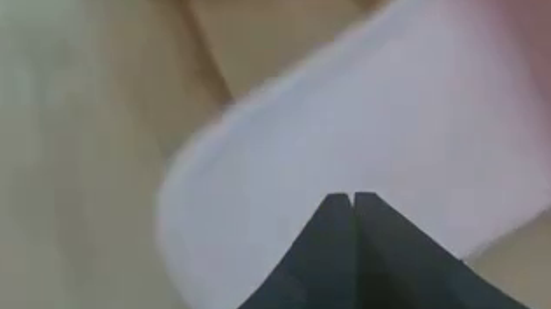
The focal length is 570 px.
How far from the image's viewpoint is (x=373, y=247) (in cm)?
8.2

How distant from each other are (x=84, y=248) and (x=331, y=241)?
13.7cm

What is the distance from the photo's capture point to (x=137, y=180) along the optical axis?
0.688ft

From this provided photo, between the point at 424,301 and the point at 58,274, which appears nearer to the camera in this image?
the point at 424,301

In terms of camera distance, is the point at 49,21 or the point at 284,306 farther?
the point at 49,21

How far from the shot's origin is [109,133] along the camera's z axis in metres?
0.218

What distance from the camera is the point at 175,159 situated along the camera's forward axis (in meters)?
0.214

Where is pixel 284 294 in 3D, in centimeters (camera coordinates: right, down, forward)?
(0.1, 1.6, 6.8)

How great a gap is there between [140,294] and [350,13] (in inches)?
5.74

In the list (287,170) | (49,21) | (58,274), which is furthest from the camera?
(49,21)

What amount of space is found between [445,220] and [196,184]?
77 mm

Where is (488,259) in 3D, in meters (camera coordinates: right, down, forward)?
(0.077, 0.037, 0.202)

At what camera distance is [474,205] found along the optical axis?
177 millimetres

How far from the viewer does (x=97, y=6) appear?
0.245 m

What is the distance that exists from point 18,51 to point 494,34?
0.602 ft

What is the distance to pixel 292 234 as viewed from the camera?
0.163 metres

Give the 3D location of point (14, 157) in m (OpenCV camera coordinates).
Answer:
(-0.095, 0.001, 0.212)

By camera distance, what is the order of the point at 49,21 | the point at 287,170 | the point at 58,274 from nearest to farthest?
the point at 287,170 < the point at 58,274 < the point at 49,21

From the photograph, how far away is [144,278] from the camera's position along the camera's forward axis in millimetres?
194

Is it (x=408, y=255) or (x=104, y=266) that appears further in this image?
(x=104, y=266)

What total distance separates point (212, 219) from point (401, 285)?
9.7cm

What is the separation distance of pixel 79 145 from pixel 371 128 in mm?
111

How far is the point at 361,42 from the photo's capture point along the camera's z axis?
17.9 cm
